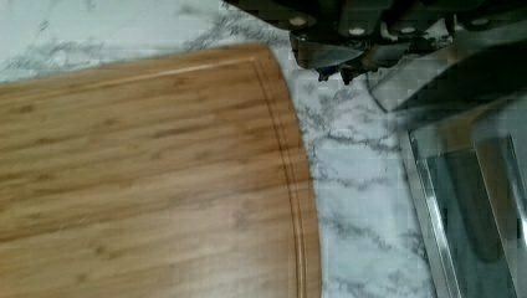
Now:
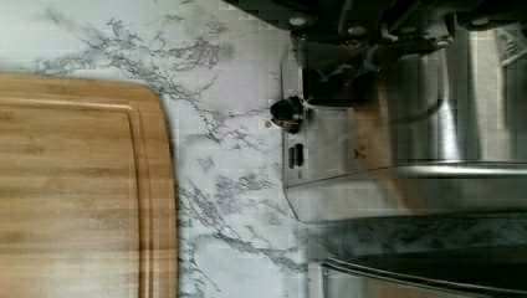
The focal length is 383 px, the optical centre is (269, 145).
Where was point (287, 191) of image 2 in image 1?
[374, 90]
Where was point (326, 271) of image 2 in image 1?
[412, 136]
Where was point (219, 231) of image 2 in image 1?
[328, 133]
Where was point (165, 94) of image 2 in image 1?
[271, 46]
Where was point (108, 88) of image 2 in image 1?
[235, 49]
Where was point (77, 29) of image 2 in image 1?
[204, 15]
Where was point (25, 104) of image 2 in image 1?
[189, 71]
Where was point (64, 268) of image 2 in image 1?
[237, 168]
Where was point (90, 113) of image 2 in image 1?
[228, 68]
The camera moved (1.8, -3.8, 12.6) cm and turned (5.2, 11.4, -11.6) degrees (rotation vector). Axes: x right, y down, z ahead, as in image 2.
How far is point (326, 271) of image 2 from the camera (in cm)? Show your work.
Same point in image 1: (412, 136)
Lens distortion: small
With the camera's turn undone = (412, 136) rotated by (-5.2, -11.4, 11.6) degrees = (327, 190)
Shift in y = 190 - 271 = -81 px
Pixels from centre = 190 - 145 = 45 px
Depth = (focal length * move down - pixels from centre * move ahead) / shift = (383 * (-3.8) - 45 * 12.6) / (-81) = (-1455.4 - 567) / (-81) = -2022.4 / (-81) = 25.0 cm
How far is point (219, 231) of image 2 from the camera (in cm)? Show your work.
Same point in image 1: (328, 133)
Lens distortion: small
With the camera's turn undone = (328, 133) rotated by (-5.2, -11.4, 11.6) degrees = (250, 172)
Shift in y = 172 - 231 = -59 px
Pixels from centre = 172 - 145 = 27 px
Depth = (focal length * move down - pixels from centre * move ahead) / shift = (383 * (-3.8) - 27 * 12.6) / (-59) = (-1455.4 - 340.2) / (-59) = -1795.6 / (-59) = 30.4 cm
